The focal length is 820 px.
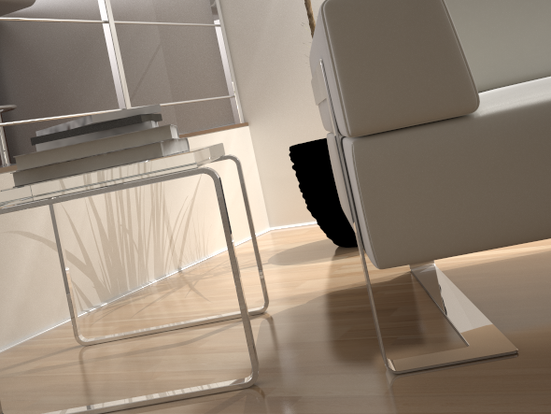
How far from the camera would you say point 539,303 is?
5.16ft

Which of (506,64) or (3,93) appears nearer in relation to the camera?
(506,64)

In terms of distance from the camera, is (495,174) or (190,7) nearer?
(495,174)

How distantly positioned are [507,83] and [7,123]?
130cm

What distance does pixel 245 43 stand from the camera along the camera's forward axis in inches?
130

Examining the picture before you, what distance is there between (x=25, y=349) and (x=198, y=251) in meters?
0.96

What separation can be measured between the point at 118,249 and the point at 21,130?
65.9 inches

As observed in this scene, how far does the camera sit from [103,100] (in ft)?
12.0

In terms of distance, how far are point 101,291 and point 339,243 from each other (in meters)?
0.74

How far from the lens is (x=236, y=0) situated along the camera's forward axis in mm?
3284

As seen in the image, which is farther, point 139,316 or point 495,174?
point 139,316

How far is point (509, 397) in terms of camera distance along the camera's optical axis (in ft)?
3.78

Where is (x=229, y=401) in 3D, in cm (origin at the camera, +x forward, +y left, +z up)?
(135, 8, -31)

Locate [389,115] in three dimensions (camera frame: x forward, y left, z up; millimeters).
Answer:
(1144, -158, 128)

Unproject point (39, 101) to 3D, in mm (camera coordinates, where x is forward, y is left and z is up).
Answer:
(3836, 1134, 503)

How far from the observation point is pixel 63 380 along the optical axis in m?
1.67

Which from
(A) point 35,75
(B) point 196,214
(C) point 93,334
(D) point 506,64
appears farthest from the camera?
(A) point 35,75

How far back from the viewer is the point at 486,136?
3.75 feet

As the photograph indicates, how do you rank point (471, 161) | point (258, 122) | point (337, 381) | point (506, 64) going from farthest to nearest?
point (258, 122)
point (506, 64)
point (337, 381)
point (471, 161)

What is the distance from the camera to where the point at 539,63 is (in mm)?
1723

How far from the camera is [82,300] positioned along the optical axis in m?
2.35

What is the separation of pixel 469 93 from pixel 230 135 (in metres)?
2.13

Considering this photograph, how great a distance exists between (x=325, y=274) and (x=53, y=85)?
2.08 metres
